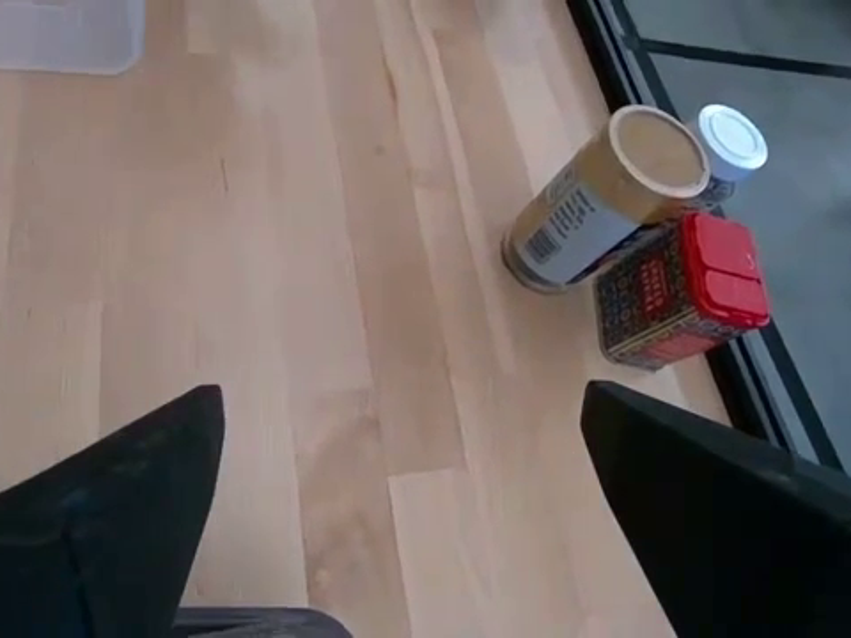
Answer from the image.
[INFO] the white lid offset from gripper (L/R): 20.6cm to the right
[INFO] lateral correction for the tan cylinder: Right
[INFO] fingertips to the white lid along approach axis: 24.1cm
